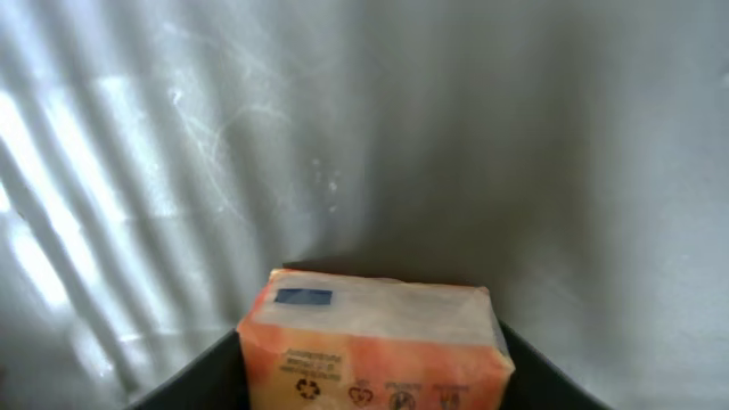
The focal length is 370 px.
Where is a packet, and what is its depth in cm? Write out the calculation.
Position in the image: (358, 342)
Endpoints: (240, 339), (502, 339)
Span in pixels = 502 − 240 = 262 px
True span ≈ 5.0 cm
Depth = focal length × true span ÷ span in pixels = 370 × 5.0 ÷ 262 = 7.1 cm
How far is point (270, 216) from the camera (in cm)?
8.9
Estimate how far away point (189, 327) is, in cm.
10.5
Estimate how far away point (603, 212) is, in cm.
8.0
